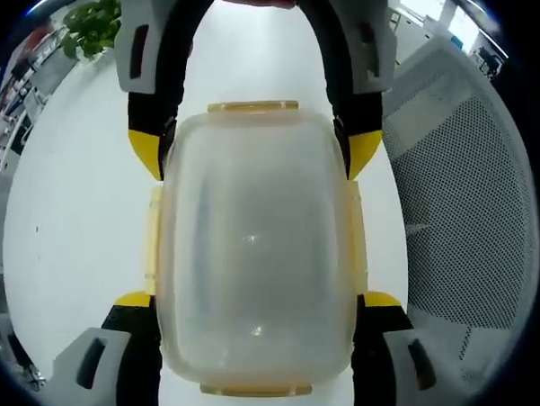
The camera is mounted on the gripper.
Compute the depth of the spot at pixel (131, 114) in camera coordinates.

2.8 inches

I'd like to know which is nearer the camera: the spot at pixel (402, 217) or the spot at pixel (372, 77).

The spot at pixel (372, 77)

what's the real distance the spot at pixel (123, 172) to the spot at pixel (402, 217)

12.9 inches

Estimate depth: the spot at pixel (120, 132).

8.1 inches

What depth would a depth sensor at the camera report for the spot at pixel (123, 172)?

7.3 inches

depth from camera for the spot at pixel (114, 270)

5.9 inches

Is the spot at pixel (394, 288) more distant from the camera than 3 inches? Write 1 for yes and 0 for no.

1

